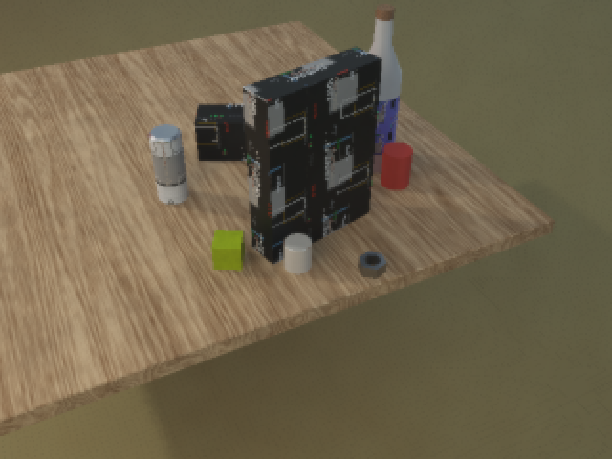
The depth of the can at (169, 163) is 109.9 cm.
Relative to the camera, the cylinder at (396, 165) sits at a depth of 116.0 cm.
From the lens, the block at (228, 249) is about 100.0 cm away.
Point (427, 203) lies at roughly 116.4 cm from the camera.
